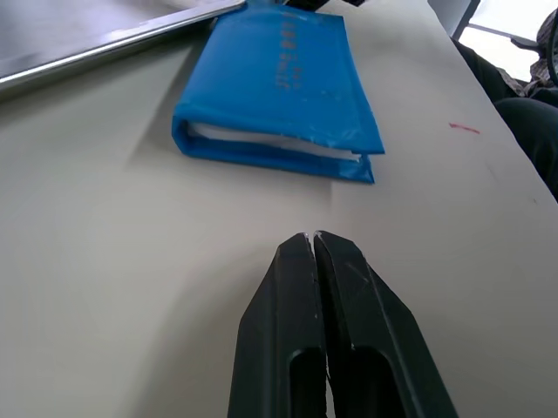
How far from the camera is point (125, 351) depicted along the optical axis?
89 mm

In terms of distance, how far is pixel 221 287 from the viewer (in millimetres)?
105

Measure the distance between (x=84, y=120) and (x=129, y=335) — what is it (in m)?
0.099

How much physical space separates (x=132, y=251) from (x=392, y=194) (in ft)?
0.361

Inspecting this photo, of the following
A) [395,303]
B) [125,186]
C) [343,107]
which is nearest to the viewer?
[395,303]

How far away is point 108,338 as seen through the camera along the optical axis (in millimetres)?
90

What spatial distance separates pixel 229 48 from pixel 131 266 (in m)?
0.121

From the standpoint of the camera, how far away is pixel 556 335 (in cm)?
12.0

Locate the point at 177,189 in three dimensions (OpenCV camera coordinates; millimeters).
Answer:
(-38, -8, 129)

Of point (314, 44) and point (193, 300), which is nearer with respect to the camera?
point (193, 300)

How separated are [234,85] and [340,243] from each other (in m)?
0.093

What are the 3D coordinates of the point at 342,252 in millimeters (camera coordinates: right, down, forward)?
(14, 10, 77)

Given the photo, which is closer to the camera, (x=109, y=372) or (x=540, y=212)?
(x=109, y=372)

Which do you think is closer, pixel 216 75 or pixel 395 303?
pixel 395 303

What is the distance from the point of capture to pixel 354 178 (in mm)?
151

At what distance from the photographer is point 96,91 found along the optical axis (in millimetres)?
160

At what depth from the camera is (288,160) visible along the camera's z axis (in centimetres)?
14.4

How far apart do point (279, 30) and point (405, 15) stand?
0.875 ft

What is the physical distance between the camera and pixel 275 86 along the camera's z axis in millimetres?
151

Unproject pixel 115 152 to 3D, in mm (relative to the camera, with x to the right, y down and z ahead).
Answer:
(-65, -23, 136)

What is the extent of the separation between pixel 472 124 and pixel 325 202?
5.83 inches

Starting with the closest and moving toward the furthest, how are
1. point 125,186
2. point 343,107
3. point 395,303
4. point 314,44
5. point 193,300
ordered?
point 395,303
point 193,300
point 125,186
point 343,107
point 314,44

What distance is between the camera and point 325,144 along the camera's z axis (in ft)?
0.441
